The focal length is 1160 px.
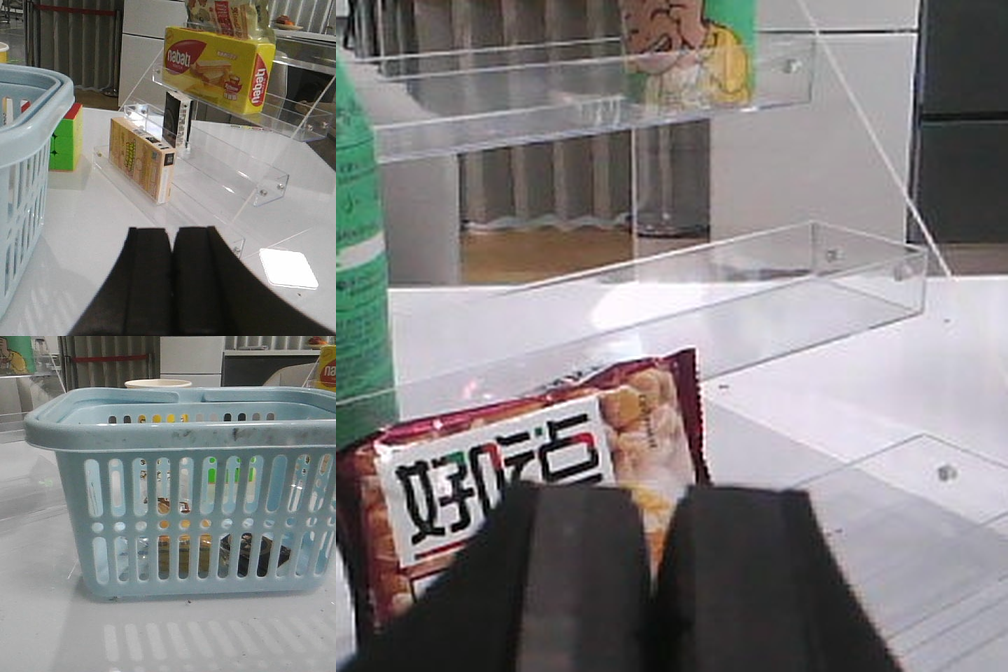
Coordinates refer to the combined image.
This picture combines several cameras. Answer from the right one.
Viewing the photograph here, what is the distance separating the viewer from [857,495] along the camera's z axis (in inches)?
23.24

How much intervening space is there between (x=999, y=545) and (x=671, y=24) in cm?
28.4

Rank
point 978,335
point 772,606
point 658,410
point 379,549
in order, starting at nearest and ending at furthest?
1. point 772,606
2. point 379,549
3. point 658,410
4. point 978,335

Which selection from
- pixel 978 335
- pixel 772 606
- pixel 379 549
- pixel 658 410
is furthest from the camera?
pixel 978 335

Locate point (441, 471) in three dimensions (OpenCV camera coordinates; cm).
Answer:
(-7.1, 4.2, 35.9)

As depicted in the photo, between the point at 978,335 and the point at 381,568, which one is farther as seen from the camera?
the point at 978,335

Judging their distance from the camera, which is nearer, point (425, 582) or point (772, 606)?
point (772, 606)

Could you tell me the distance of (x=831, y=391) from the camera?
2.371ft

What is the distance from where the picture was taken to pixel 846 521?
0.566 m

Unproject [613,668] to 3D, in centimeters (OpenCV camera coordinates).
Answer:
(-0.4, 2.5, 8.7)

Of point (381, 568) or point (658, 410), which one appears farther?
point (658, 410)

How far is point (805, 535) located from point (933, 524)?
0.474 meters

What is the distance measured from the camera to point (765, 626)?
0.091 meters

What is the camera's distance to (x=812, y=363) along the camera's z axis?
2.532ft

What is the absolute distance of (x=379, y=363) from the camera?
392 mm

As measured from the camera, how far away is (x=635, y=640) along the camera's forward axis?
9.2cm

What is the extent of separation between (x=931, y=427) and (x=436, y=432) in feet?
1.253

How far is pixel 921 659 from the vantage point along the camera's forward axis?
0.462 m

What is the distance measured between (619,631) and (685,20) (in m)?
0.469

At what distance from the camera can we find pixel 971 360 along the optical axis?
77.1 cm

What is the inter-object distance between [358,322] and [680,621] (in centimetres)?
30.4

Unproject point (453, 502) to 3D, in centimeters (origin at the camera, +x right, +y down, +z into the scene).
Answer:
(-6.8, 5.2, 36.1)

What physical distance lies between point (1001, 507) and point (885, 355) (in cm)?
21.8
